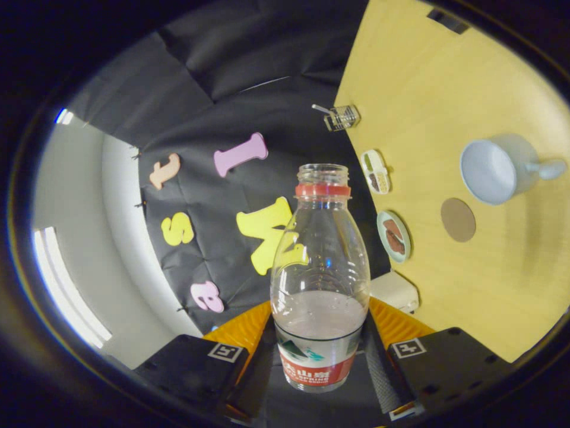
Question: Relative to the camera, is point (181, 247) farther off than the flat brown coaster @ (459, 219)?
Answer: Yes

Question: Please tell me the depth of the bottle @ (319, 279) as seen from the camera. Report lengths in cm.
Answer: 8.8

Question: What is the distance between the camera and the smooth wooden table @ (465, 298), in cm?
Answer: 24.8

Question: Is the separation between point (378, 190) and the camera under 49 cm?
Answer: No

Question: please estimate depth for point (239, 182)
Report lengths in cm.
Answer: 96.1

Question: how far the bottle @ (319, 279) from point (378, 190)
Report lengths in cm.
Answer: 64.9

